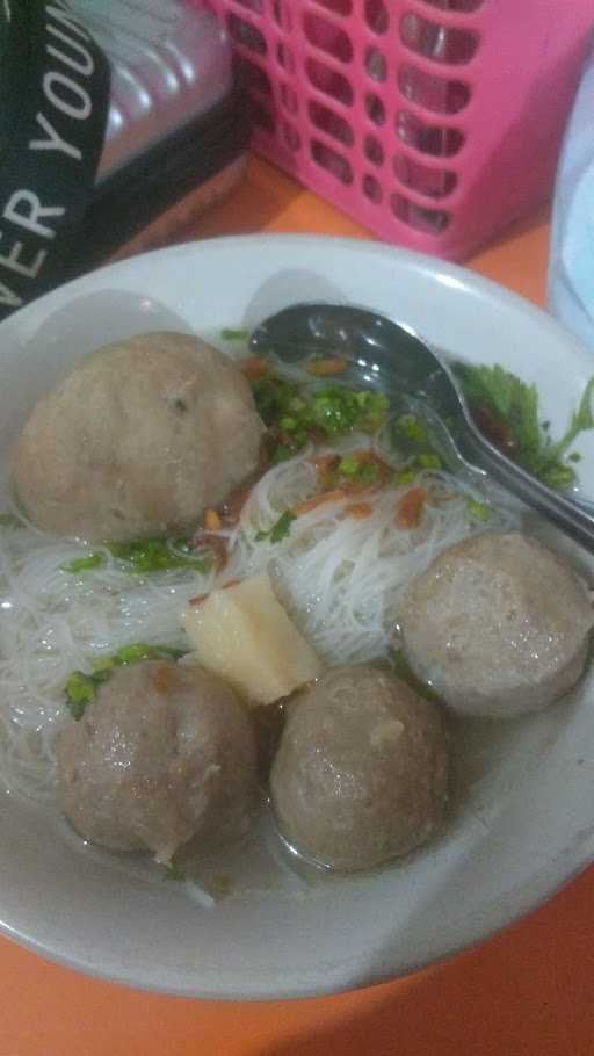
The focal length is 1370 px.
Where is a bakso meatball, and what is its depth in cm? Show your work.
Location: (137, 440)
Edges: (19, 496), (248, 387)
Size in pixels = √((248 - 19)² + (496 - 387)²) = 254 px
True size ≈ 6.0 cm
Depth = focal length × true size / size in pixels = 1370 × 6.0 / 254 = 32.4 cm
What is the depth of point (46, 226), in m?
0.369
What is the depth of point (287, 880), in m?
0.293
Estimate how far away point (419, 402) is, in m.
0.358
